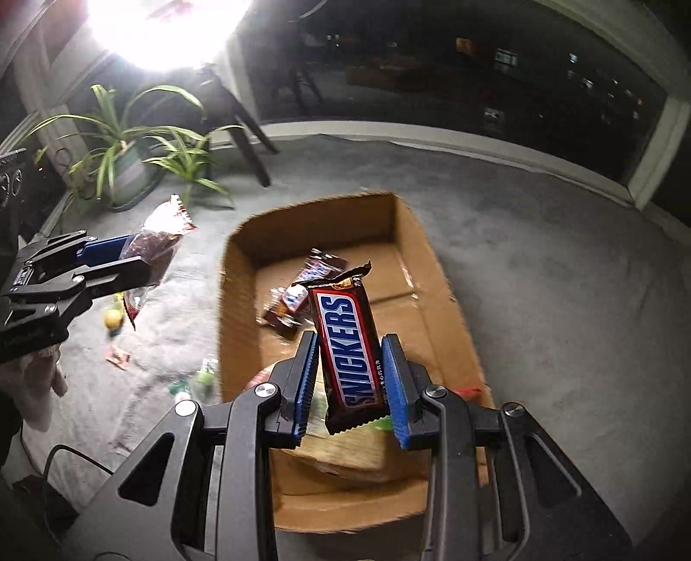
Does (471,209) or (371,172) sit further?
(371,172)

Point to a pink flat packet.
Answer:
[117,357]

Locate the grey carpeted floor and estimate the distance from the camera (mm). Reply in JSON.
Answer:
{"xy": [539, 259], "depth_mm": 266}

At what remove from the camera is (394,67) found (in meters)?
0.326

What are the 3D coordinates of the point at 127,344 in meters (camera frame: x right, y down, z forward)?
(-0.270, 0.088, 0.237)

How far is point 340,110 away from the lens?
412 millimetres

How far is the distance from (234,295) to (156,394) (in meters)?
0.150

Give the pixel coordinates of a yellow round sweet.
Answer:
(112, 319)

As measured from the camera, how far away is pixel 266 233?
25.7cm

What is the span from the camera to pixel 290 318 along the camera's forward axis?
0.749 ft

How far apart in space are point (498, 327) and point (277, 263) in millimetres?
237

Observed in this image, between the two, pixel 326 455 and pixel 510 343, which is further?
pixel 510 343

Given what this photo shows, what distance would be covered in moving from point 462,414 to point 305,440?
5.20 inches

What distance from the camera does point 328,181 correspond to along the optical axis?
0.359m

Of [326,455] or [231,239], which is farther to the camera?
[231,239]

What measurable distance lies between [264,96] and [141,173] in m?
0.279

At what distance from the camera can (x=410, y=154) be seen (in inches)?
15.23

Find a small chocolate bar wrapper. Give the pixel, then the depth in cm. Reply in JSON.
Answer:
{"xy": [317, 265], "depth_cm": 25.0}

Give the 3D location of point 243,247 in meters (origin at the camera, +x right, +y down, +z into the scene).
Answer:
(-0.102, -0.025, 0.251)

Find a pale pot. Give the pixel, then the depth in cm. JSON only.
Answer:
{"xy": [129, 159], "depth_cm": 33.1}

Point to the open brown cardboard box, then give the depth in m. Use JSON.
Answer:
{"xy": [427, 250], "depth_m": 0.208}

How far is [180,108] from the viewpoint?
0.327 meters

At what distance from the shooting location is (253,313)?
0.242 m
